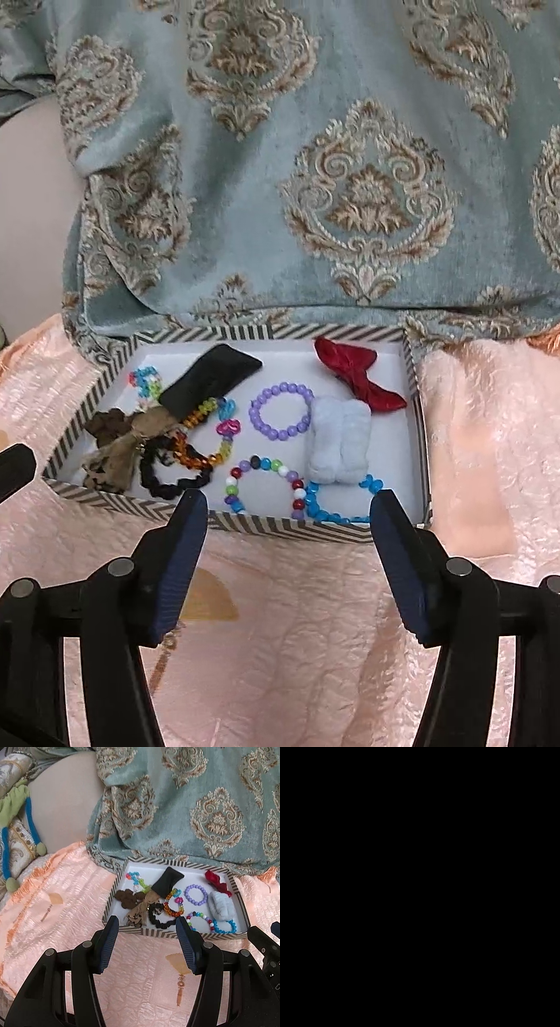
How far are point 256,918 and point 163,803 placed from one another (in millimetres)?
453

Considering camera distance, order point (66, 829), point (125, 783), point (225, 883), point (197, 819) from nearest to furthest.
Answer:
point (225, 883)
point (125, 783)
point (197, 819)
point (66, 829)

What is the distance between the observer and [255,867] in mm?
385

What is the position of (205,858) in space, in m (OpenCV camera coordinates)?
(0.228, -0.101, 0.417)

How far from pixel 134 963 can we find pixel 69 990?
14.2 centimetres

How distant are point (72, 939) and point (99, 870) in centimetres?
23.8

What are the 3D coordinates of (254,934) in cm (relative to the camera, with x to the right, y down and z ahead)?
(12.7, 5.4, 10.1)

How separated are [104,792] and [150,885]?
36.2 cm

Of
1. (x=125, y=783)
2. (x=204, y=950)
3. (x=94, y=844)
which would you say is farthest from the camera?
(x=94, y=844)

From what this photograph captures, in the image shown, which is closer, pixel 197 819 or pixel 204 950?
pixel 204 950

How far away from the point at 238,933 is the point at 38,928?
1.540 feet

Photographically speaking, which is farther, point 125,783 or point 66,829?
point 66,829

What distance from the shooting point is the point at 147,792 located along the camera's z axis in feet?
1.239

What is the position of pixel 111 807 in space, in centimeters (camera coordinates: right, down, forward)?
(-9.4, -25.8, 37.1)

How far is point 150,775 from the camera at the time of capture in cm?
34.4

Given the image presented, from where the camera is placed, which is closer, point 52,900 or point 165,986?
point 165,986

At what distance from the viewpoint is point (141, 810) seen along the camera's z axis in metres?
0.410

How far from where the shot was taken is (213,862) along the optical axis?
414mm

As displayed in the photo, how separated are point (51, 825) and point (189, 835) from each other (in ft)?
2.080

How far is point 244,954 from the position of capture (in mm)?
56

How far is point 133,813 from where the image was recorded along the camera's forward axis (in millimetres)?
418

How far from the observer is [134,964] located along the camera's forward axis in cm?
21.5

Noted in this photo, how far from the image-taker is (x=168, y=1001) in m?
0.157
